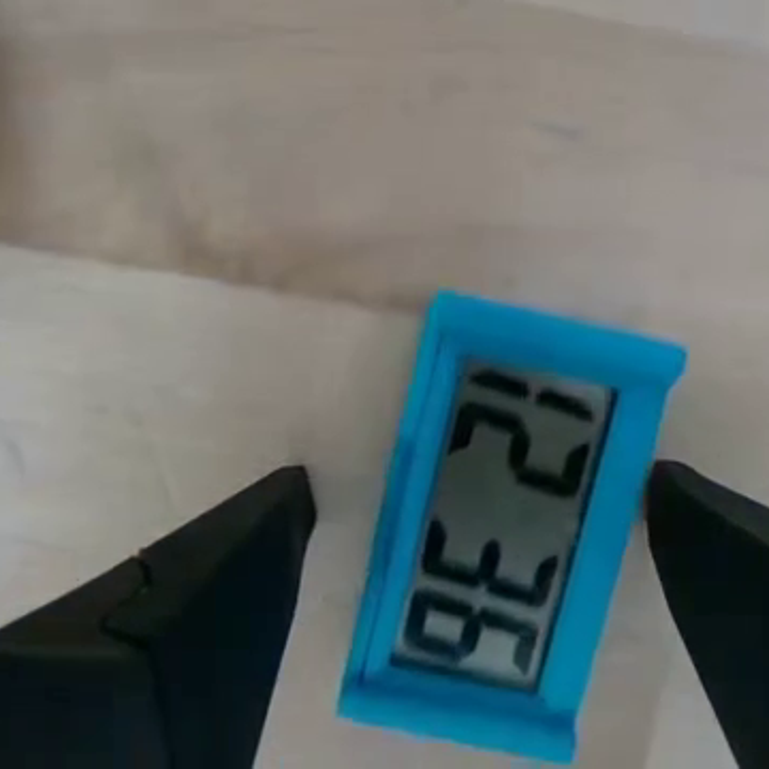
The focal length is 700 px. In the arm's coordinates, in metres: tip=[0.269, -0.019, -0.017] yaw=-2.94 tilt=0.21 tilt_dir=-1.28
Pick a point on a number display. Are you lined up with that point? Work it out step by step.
Number display: pixel (518, 524)
Going straight down, the gripper lands at: (483, 498)
Error right in the image: about 0.004 m
Error up in the image: about 0.001 m
Image right, in the arm's axes = (cos(yaw), sin(yaw)) = (cos(-2.94), sin(-2.94)) = (-0.980, -0.200)
Image up, in the arm's axes = (-sin(yaw), cos(yaw)) = (0.200, -0.980)
Move = error right * image right + error up * image up = 0.004 * (-0.980, -0.200) + 0.001 * (0.200, -0.980) = (-0.004, -0.002) m
New position = tip + move = (0.269, -0.019) + (-0.004, -0.002) = (0.265, -0.021) m
Length of the move = sqrt((-0.004)^2 + (-0.002)^2) = 0.004 m
Lined up (within 0.02 m)? 0.004 < 0.02, so yes
